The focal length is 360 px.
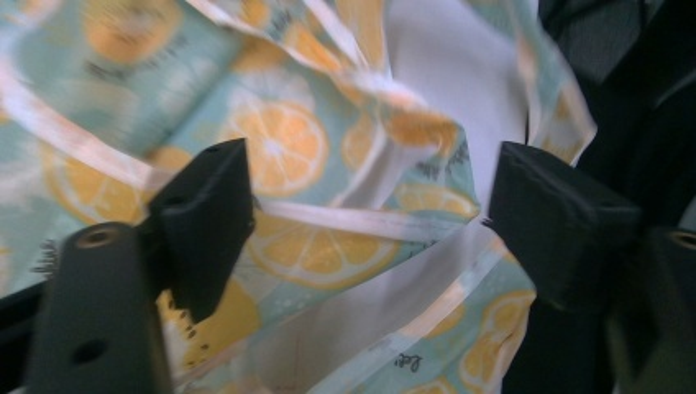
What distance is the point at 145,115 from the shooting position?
164 millimetres

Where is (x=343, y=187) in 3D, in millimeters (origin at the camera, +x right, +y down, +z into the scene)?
(-1, -4, 163)

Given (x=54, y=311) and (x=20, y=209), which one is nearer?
(x=54, y=311)

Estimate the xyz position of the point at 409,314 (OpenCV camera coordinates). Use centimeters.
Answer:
(2.8, 5.1, 15.4)

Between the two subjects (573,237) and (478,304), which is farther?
(478,304)

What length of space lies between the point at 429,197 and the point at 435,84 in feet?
0.216

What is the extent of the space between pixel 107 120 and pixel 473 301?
0.184m

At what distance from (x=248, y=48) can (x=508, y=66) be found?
13.9 centimetres

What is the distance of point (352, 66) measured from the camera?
6.64 inches

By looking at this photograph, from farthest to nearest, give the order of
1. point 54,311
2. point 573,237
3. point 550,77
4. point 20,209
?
1. point 550,77
2. point 20,209
3. point 573,237
4. point 54,311

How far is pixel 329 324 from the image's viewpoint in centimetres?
15.2

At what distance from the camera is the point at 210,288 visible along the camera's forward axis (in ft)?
0.270

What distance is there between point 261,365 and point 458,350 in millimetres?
82

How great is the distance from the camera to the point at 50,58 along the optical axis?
6.82 inches

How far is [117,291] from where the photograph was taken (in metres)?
0.057

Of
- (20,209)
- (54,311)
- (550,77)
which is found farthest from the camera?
(550,77)

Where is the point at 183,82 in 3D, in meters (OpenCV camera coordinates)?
(-0.078, -0.054, 0.168)

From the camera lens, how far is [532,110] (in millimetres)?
189

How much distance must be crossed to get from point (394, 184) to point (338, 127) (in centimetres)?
3.8

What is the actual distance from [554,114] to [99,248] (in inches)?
8.25

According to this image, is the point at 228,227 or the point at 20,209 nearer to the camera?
the point at 228,227

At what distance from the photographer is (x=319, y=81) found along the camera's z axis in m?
0.173

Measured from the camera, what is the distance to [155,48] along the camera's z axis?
0.575 feet
